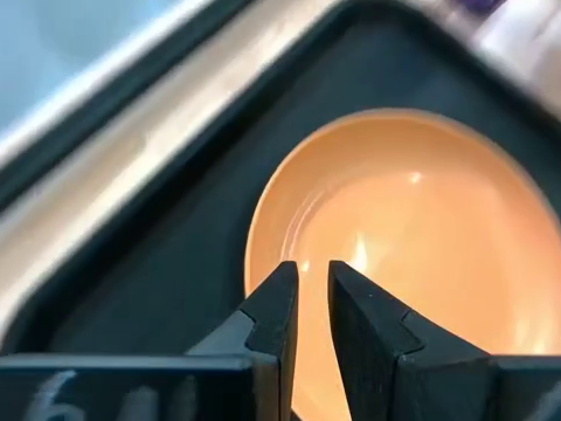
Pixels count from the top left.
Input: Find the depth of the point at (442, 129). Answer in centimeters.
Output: That's 30 cm.
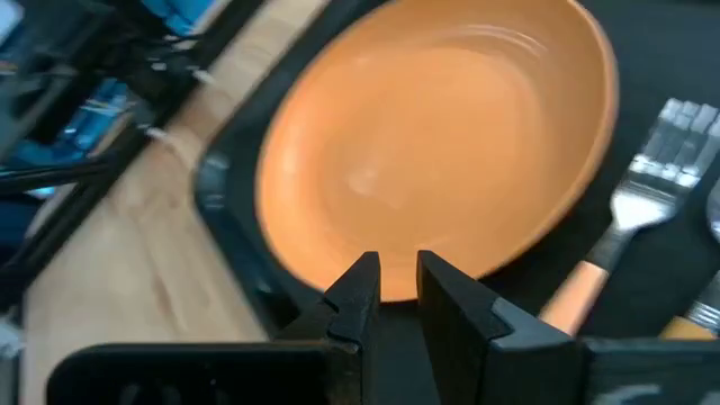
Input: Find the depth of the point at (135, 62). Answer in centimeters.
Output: That's 49 cm.
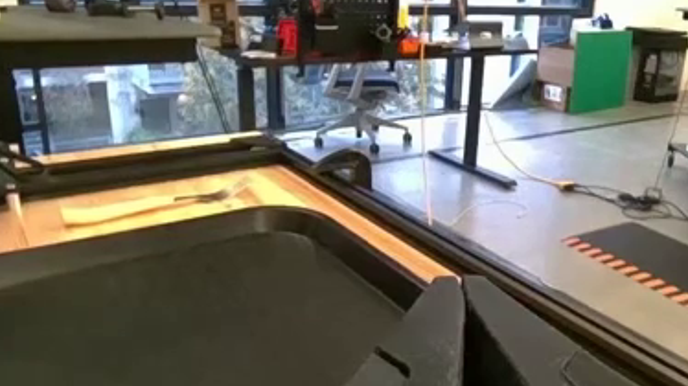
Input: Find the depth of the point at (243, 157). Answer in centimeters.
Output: That's 81 cm.
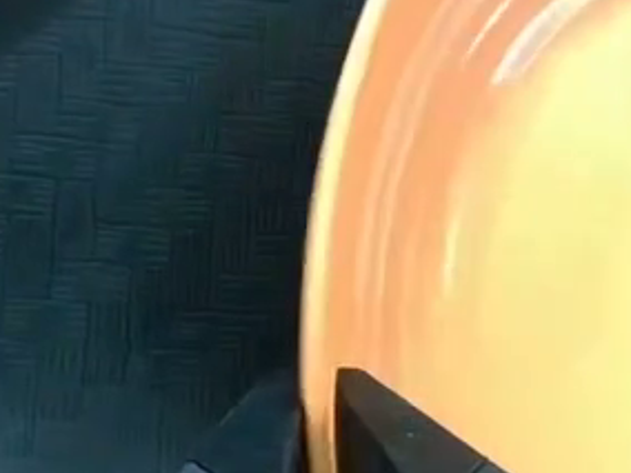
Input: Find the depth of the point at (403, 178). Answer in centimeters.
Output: That's 12 cm.
